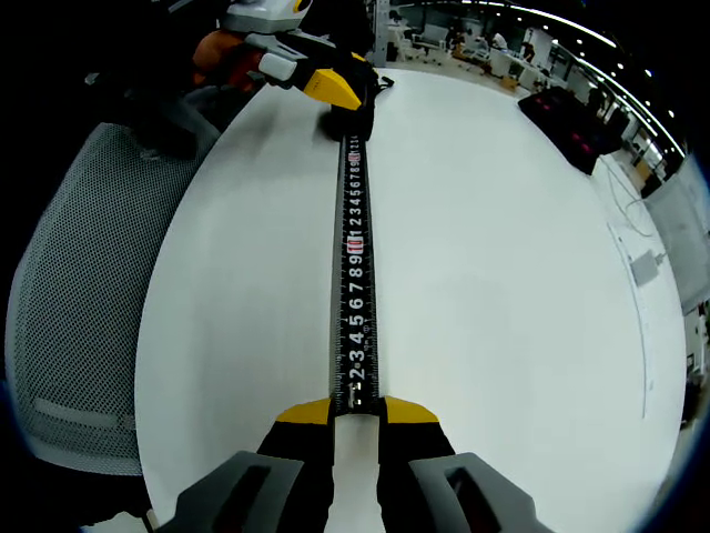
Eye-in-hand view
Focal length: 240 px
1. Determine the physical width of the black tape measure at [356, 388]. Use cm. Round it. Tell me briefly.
The black tape measure at [356, 388] measures 2 cm across.
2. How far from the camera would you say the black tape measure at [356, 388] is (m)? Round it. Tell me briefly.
The black tape measure at [356, 388] appears at a camera distance of 0.11 m.
